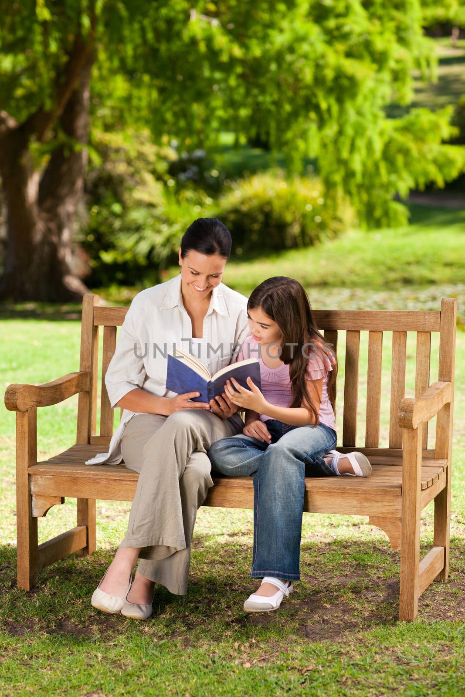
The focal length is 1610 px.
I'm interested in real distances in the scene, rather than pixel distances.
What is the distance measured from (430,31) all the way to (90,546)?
62.9 m

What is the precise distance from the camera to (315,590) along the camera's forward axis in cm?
642

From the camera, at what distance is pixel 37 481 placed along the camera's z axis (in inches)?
249

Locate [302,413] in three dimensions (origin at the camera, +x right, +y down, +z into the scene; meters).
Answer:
(0.27, 0.25, 6.12)

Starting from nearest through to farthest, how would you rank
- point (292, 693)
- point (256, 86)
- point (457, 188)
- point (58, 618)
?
point (292, 693), point (58, 618), point (256, 86), point (457, 188)

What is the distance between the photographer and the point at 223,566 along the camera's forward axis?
696cm

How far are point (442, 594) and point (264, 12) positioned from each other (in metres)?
14.7

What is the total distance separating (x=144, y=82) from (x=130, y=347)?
54.7 feet

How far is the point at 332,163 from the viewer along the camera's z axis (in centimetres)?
2105

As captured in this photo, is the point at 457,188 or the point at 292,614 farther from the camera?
the point at 457,188

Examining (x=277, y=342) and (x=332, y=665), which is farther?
(x=277, y=342)

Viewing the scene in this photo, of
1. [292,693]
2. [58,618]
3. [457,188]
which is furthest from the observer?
[457,188]

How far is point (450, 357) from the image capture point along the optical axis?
649cm

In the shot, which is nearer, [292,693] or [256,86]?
[292,693]

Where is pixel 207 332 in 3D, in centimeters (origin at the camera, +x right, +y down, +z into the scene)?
(-10, -7, 664)

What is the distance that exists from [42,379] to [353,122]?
6665 millimetres

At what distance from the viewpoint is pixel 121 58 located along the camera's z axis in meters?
22.3

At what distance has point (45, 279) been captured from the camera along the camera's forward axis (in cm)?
2361

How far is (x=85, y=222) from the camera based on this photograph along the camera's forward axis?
2691cm

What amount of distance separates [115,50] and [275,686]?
682 inches

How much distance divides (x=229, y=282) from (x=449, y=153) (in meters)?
5.00

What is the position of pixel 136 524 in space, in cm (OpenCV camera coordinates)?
(-34, 63, 571)

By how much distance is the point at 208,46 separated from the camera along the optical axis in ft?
62.2
